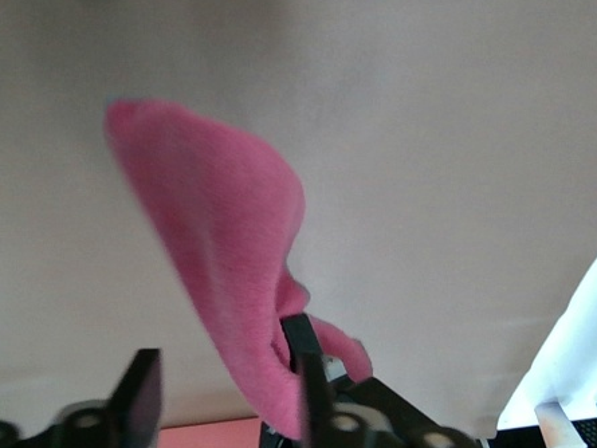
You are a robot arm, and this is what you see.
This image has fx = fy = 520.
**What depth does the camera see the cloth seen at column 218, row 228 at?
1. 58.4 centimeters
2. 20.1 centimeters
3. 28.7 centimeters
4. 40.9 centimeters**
2. 20.1 centimeters

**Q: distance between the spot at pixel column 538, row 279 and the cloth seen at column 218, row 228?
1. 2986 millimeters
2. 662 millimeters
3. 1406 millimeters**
2. 662 millimeters

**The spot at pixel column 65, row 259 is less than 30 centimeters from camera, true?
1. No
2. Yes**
1. No

